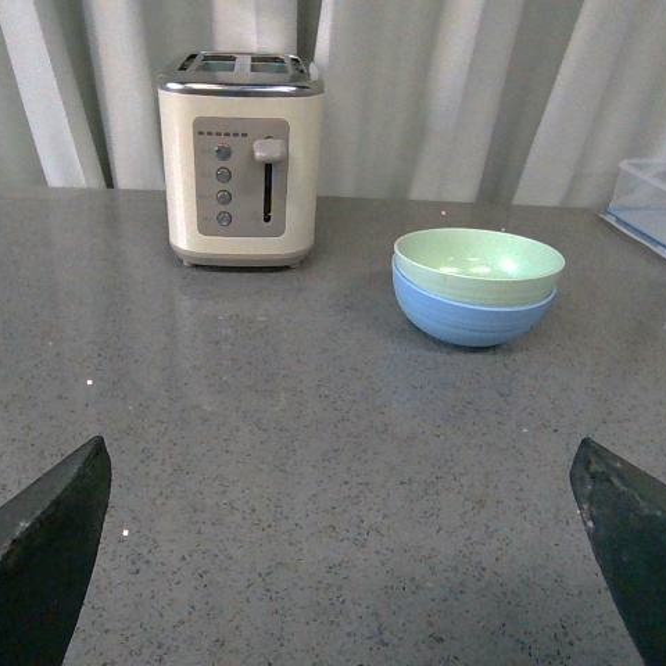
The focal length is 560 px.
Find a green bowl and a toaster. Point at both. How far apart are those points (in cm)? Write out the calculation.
Green bowl: at (480, 267), depth ~ 51.2 cm
Toaster: at (239, 111), depth ~ 48.0 cm
Difference across the image ~ 25.7 cm
Depth difference = 51.2 - 48.0 = 3.2 cm
Distance = sqrt(difference across the image**2 + depth difference**2) = sqrt(25.7**2 + 3.2**2) = 25.9 cm
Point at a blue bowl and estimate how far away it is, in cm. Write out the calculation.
Location: (465, 325)
Edge pixels: (397, 297), (535, 323)
Apparent size = sqrt((535 - 397)**2 + (323 - 297)**2) = 140 px
Actual size ~ 10.9 cm
Distance from the camera = focal length * actual size / apparent size = 560 * 10.9 / 140 = 43.6 cm
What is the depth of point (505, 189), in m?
0.802
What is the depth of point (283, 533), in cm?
30.3
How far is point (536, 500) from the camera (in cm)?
32.8
